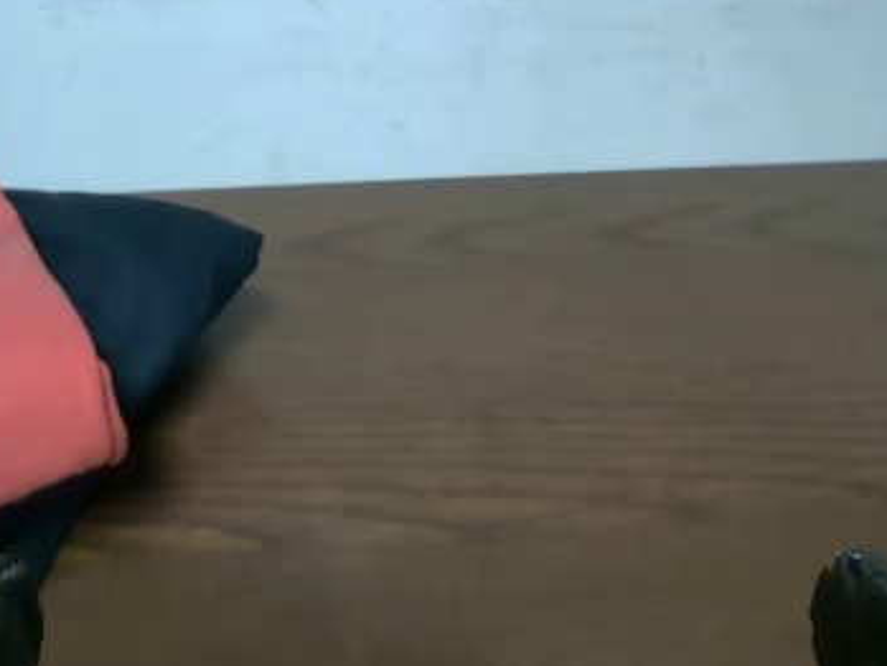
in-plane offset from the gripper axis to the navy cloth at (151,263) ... Left by 12.1 cm, then down by 6.9 cm
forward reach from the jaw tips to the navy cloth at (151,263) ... 26.1 cm
